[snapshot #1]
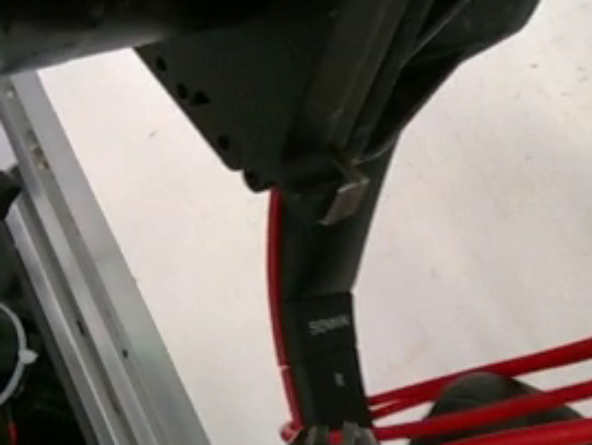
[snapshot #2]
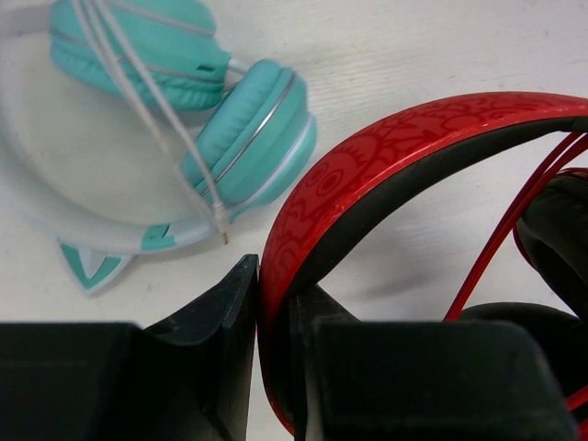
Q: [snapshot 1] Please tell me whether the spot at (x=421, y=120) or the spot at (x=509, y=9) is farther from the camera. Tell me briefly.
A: Farther: the spot at (x=421, y=120)
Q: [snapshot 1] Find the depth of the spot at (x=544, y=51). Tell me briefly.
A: The spot at (x=544, y=51) sits about 41.6cm away.
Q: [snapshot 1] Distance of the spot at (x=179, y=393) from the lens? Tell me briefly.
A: Close to 44.0cm.
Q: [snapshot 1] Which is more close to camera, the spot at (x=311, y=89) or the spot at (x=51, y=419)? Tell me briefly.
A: Pretty sure it's the spot at (x=311, y=89).
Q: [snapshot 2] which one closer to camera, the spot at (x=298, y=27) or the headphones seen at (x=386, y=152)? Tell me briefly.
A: The headphones seen at (x=386, y=152) is closer to the camera.
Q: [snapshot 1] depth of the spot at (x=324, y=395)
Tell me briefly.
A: The camera is 19.6cm from the spot at (x=324, y=395).
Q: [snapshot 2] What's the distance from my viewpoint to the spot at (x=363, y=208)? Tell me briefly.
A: Its depth is about 9.4cm.
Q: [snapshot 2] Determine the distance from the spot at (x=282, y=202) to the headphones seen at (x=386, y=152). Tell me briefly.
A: About 16.9cm apart.
